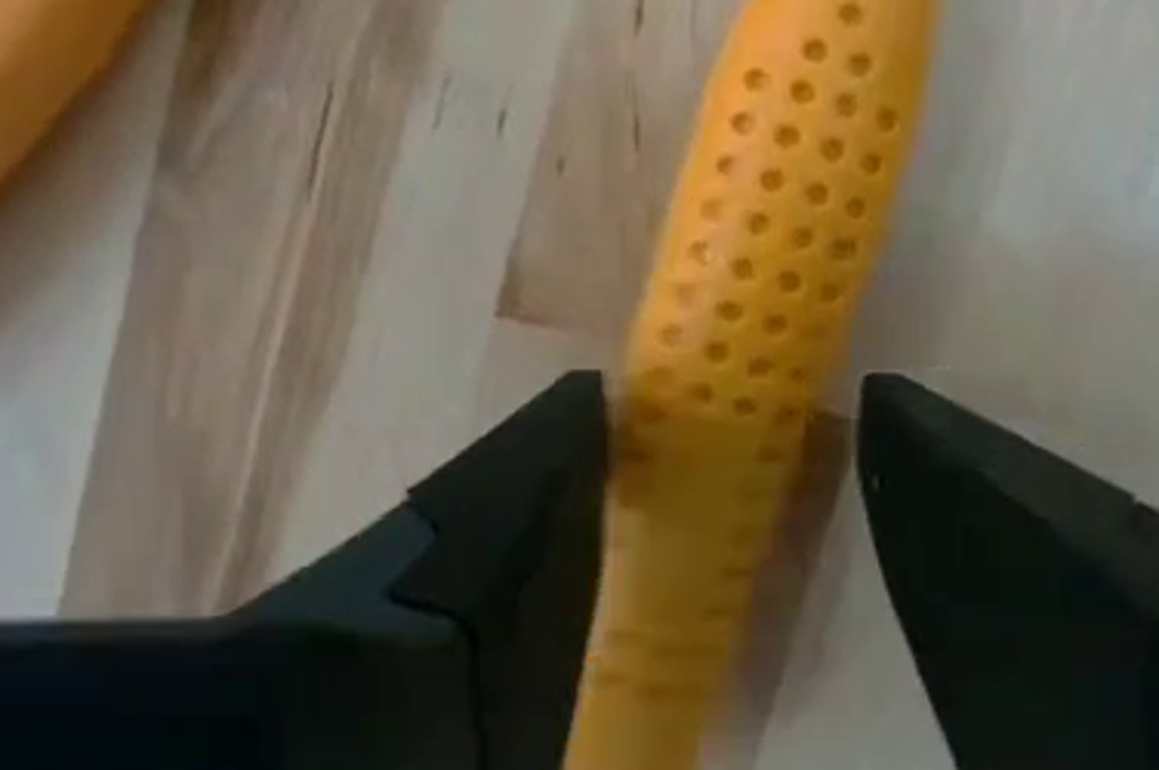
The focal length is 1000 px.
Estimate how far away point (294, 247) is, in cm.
12.1
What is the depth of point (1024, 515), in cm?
7.2
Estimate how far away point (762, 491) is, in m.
0.107
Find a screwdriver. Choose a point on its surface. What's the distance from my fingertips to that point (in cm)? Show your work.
Where the fingertips would meet: pixel (754, 418), depth ≈ 11.0 cm
Screwdriver: pixel (809, 115), depth ≈ 10.0 cm
Forward = object depth − fingertip depth = 10.0 − 11.0 = -1.0 cm
Right of the fingertips ≈ 0.5 cm
Down from the fingertips ≈ -3.2 cm
Total distance = √(forward² + right² + down²) = √((-1.0)² + 0.5² + (-3.2)²) = 3.4 cm
